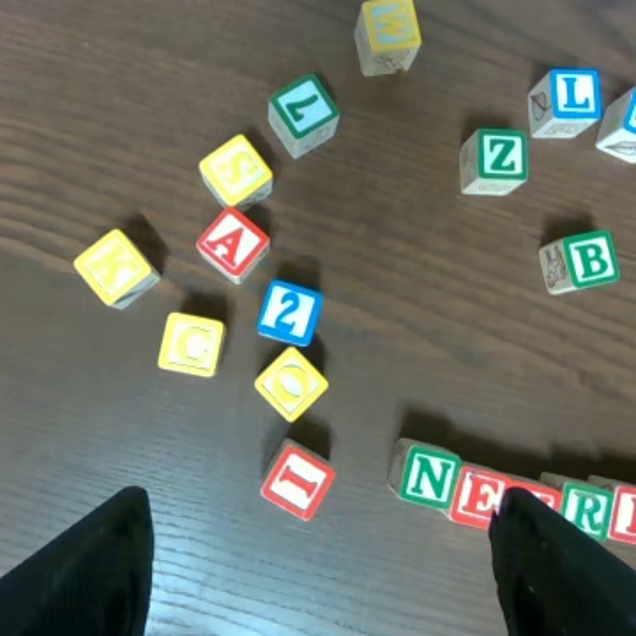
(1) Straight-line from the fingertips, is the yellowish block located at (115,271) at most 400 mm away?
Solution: Yes.
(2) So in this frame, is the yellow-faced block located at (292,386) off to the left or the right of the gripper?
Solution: Left.
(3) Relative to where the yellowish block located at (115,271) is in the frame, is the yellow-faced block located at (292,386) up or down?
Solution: Down.
